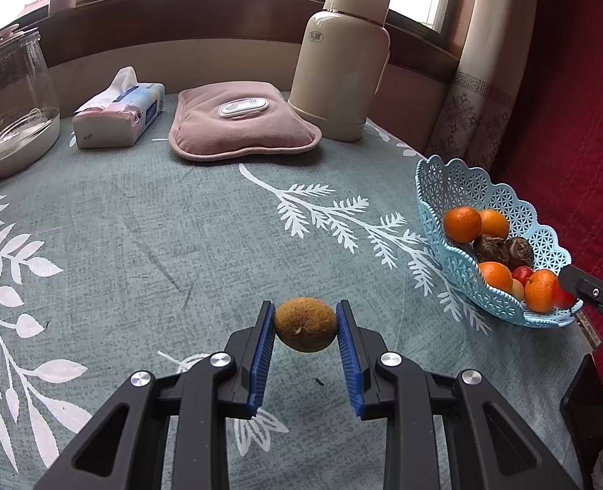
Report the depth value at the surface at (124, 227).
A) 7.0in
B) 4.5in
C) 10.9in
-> A
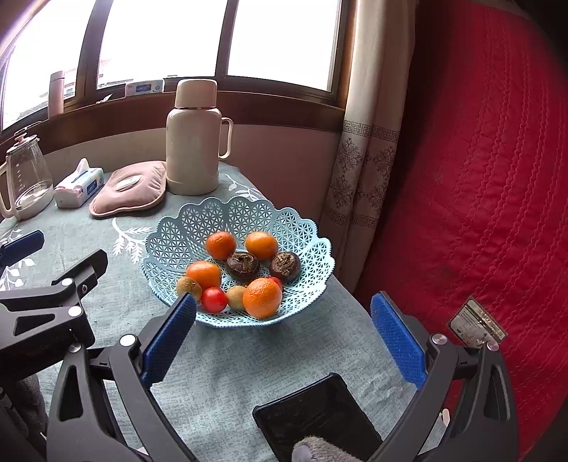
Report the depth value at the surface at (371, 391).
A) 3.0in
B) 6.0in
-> B
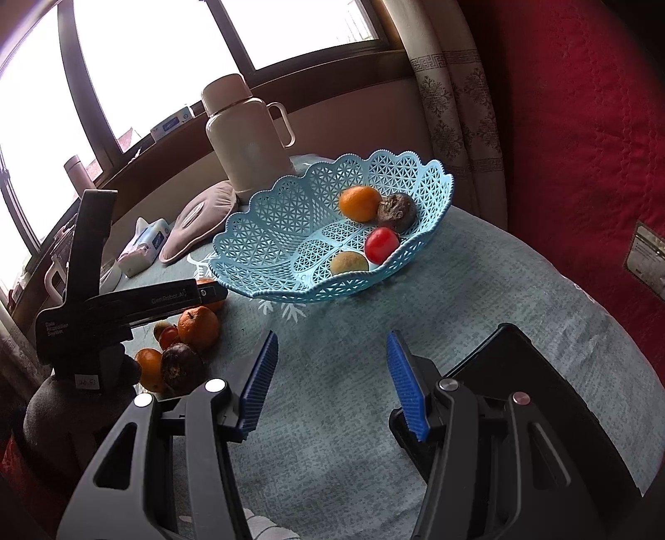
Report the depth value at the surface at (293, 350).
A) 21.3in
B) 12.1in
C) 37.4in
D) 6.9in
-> D
